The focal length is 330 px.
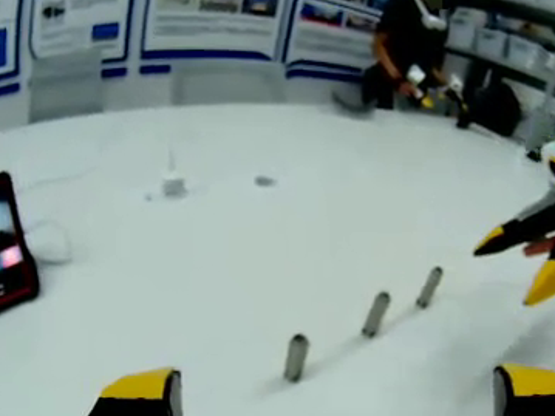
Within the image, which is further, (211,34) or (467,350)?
(211,34)

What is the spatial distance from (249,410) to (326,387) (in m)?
0.072

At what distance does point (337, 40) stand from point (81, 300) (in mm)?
2537

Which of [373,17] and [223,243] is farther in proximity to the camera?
[373,17]

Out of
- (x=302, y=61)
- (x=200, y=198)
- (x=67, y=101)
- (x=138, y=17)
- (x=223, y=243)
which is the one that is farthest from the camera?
(x=302, y=61)

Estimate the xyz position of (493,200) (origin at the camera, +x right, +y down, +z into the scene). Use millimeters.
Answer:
(523, -23, 675)

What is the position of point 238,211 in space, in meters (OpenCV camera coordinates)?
(-0.059, 0.004, 0.498)

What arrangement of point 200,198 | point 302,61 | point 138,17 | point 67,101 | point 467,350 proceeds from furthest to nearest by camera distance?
point 302,61 > point 138,17 > point 67,101 > point 200,198 > point 467,350

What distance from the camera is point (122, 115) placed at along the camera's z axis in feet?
2.887

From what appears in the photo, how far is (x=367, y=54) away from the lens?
98.09 inches

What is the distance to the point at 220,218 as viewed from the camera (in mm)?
473

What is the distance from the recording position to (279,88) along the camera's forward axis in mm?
1163

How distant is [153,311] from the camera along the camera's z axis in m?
0.312

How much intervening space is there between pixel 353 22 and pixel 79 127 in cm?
224.8

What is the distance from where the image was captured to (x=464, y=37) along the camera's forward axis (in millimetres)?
2187

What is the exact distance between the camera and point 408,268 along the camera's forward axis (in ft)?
1.370

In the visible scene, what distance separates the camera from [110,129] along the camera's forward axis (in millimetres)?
771

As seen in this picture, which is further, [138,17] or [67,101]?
[138,17]

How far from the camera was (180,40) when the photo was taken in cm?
184.0

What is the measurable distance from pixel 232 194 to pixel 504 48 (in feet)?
8.444

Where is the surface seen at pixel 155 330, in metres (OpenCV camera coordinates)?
(-0.124, 0.117, 0.293)

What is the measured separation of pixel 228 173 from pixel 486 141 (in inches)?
49.72

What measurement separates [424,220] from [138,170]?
1.750 feet
